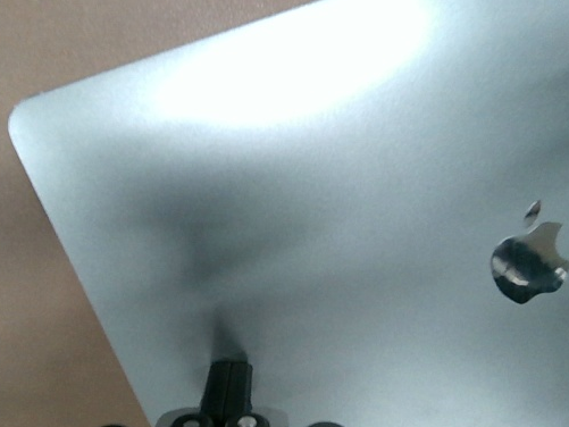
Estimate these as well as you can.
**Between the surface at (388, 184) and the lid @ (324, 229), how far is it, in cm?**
2.7 centimetres

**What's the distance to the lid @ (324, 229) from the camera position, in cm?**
15.5 centimetres

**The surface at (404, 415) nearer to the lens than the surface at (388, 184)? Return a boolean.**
False

